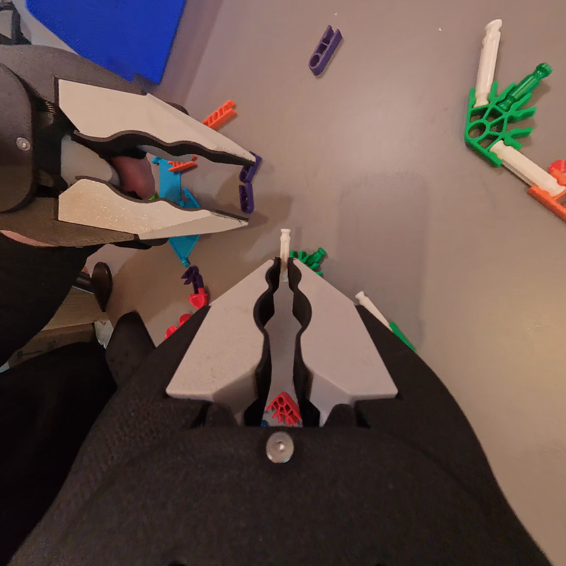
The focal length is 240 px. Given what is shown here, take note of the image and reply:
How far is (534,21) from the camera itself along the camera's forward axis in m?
0.103

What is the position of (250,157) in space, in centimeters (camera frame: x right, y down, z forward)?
(-2.0, -7.8, 14.7)

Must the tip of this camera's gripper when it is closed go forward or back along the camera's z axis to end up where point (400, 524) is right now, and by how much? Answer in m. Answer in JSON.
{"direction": "back", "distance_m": 0.113}

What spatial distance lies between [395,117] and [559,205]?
8.8 centimetres

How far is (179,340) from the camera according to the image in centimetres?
7.9

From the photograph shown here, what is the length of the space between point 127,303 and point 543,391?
0.407 meters

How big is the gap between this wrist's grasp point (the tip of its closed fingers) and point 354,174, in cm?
7.0

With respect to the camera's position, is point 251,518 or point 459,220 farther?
point 459,220

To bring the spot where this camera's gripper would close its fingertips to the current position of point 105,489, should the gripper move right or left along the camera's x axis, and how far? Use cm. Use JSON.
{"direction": "left", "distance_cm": 3.3}

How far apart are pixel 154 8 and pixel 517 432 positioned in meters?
0.409

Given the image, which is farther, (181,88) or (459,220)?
(181,88)

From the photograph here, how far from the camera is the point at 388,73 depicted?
0.135m

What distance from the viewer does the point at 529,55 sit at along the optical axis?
0.104 metres

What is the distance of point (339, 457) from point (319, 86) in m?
0.201

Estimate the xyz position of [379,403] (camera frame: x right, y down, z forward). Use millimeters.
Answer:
(25, 31, 62)

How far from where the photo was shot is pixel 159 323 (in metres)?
0.291

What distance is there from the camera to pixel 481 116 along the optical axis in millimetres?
114

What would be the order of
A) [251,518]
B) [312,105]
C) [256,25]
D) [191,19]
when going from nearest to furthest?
[251,518], [312,105], [256,25], [191,19]

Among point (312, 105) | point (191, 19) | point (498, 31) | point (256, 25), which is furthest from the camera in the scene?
point (191, 19)

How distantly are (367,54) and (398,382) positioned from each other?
0.594ft

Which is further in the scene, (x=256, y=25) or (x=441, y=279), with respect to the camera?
(x=256, y=25)

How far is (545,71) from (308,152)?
0.113 m

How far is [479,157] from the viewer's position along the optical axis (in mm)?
115

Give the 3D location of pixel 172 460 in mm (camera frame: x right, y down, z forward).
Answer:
(-22, 35, 47)

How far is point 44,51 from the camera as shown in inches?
4.60

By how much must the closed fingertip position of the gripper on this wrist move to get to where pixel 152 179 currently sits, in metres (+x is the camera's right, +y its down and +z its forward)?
(-0.108, -0.070, 0.042)

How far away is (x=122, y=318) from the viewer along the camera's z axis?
0.310 metres
